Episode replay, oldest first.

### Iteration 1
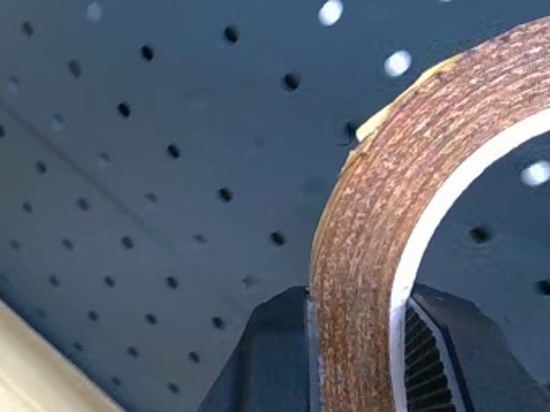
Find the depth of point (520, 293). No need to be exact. 164 mm
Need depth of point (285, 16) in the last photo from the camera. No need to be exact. 174 mm
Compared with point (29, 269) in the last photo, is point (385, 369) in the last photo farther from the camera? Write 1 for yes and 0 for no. 0

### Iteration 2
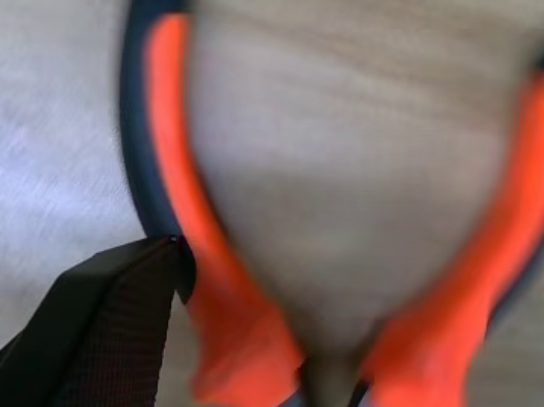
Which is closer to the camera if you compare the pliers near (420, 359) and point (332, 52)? The pliers near (420, 359)
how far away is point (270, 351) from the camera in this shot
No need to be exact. 106 mm

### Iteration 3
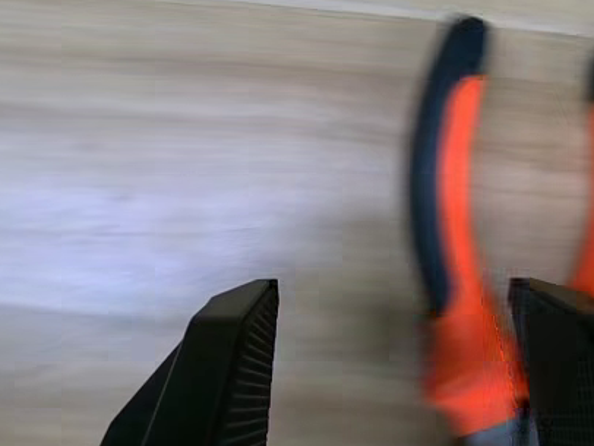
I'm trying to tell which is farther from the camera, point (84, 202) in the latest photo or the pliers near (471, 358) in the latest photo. Point (84, 202) in the latest photo
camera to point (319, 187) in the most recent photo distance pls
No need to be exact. 155 mm

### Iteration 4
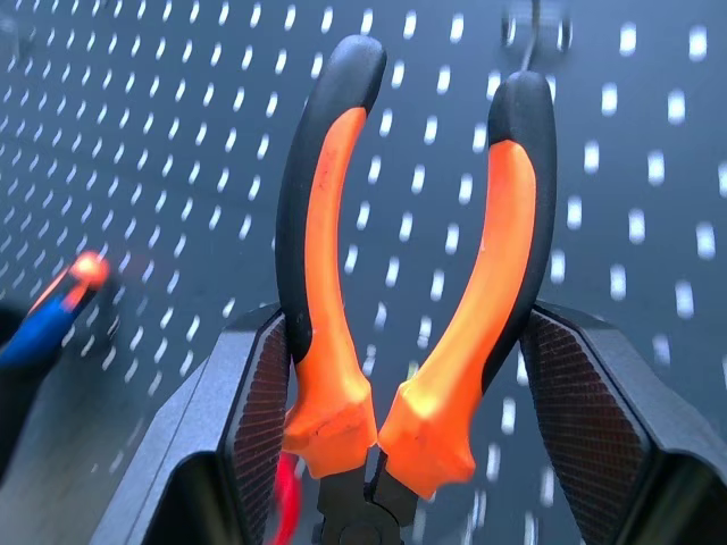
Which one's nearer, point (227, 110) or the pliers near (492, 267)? The pliers near (492, 267)
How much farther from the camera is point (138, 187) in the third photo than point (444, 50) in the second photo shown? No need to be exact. 23 mm

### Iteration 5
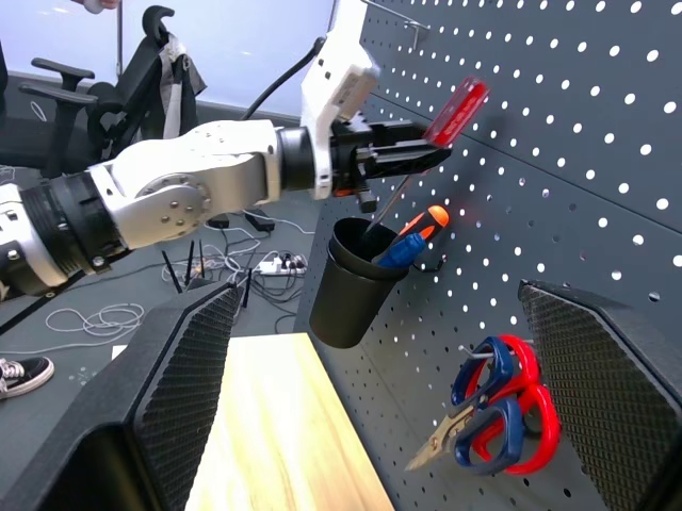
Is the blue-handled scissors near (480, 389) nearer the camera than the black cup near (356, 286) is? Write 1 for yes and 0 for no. 1
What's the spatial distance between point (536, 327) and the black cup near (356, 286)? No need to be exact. 256 mm
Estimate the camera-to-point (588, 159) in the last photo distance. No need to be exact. 249 mm
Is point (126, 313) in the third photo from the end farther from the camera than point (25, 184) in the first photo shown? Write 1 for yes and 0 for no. 0
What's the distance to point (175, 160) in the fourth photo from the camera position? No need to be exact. 219 mm
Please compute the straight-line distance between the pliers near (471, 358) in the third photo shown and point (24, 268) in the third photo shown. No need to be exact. 115 mm
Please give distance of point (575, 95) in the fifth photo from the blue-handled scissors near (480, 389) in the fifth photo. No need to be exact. 197 mm
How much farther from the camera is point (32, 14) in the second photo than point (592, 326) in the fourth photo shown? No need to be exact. 46 mm
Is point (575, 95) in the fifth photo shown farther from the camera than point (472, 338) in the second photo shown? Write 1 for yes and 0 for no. 1
